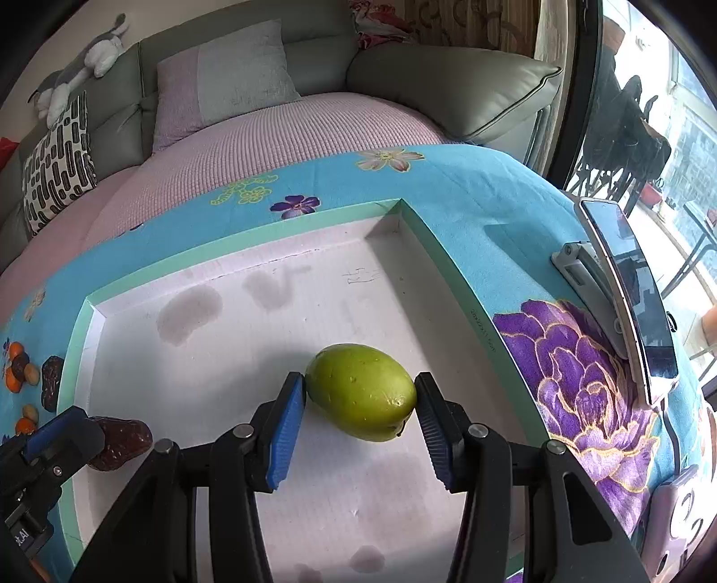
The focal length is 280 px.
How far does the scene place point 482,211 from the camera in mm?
219

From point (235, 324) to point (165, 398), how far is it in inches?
2.74

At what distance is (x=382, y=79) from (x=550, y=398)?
0.714 m

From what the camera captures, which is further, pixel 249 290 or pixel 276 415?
pixel 249 290

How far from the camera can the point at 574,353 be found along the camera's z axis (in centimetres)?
13.2

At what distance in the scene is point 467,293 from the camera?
0.141m

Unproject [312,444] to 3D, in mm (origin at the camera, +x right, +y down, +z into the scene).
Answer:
(-22, 67, 122)

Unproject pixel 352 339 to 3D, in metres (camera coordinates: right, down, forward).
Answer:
(-0.002, 0.017, 0.156)

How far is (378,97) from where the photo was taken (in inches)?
19.64

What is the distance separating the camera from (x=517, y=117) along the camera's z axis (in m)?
0.336

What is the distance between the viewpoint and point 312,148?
0.337 meters

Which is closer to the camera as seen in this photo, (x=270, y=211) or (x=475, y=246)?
(x=475, y=246)

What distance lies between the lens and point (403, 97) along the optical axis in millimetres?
444

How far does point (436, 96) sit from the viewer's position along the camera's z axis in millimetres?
372

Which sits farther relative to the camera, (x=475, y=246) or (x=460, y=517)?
(x=475, y=246)

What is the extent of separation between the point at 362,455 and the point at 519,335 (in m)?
0.113

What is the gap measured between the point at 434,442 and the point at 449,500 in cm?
5.0

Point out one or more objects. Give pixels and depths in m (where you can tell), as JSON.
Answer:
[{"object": "stand", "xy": [595, 290]}, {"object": "green oval fruit", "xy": [361, 393], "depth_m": 0.099}]
